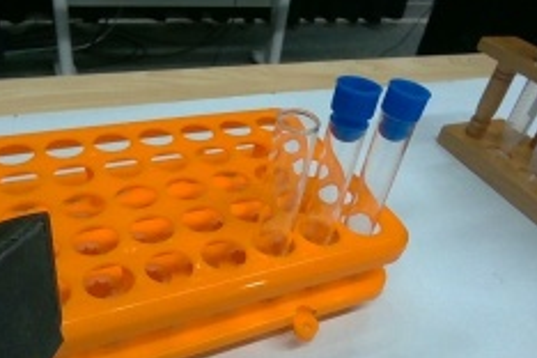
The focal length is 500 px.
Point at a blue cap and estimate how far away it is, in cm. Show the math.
Position in the image: (407, 95)
Edges: (386, 138), (413, 83)
Size in the image = √((413 − 386)² + (138 − 83)²) = 61 px
Physical size ≈ 2.3 cm
Distance = focal length × physical size ÷ size in the image = 500 × 2.3 ÷ 61 = 18.9 cm
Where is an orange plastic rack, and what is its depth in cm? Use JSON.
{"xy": [145, 187], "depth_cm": 22.5}
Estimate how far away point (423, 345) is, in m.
0.238
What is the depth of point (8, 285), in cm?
7.3
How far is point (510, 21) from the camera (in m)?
1.212
